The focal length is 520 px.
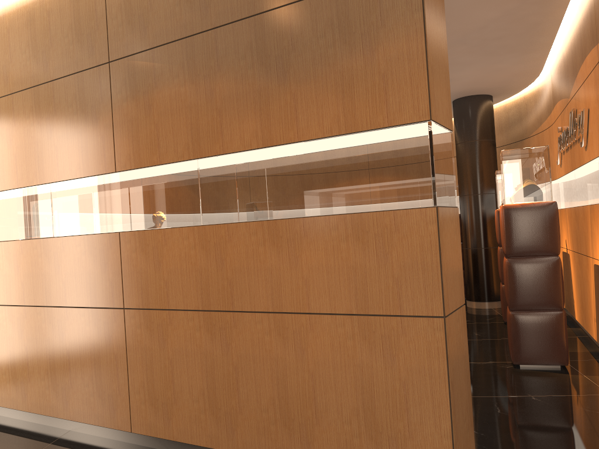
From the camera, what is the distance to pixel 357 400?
263cm

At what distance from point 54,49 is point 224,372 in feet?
8.65

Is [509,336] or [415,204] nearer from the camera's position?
[415,204]

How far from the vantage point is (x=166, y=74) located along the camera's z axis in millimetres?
3245

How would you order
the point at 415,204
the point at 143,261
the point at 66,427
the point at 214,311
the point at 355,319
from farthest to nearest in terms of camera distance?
1. the point at 66,427
2. the point at 143,261
3. the point at 214,311
4. the point at 355,319
5. the point at 415,204

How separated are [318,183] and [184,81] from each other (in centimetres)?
113

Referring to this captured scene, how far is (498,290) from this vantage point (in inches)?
315

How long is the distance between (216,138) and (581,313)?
485cm

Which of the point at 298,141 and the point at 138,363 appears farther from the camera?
the point at 138,363

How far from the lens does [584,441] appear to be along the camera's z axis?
10.2 ft

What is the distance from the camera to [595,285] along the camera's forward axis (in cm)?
498

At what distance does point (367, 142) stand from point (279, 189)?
1.85ft

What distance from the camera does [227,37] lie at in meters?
3.00

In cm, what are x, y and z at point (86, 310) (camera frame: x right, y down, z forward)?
(-150, 61, 367)

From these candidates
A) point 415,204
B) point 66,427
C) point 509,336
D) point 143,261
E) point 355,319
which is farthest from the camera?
point 509,336

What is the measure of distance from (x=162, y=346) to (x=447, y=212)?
1.96 m

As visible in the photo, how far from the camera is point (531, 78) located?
23.9ft

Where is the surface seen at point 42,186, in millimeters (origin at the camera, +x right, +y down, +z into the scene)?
(-1928, -284, 3899)

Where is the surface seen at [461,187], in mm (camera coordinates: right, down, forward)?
(2568, -581, 8237)

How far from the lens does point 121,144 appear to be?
3460 millimetres

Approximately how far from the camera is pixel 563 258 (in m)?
6.88

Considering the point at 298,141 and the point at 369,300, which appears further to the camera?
the point at 298,141

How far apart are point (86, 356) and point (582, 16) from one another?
16.6ft
